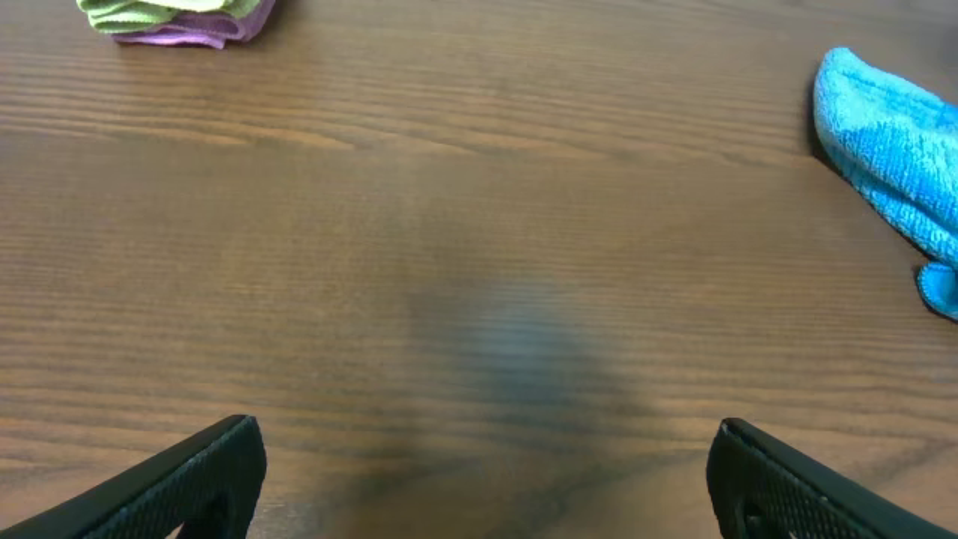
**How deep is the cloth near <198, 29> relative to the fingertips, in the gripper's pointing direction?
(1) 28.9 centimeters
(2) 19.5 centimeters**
1

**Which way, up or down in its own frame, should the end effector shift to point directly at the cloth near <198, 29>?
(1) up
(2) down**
1

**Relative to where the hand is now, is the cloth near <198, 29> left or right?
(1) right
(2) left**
2

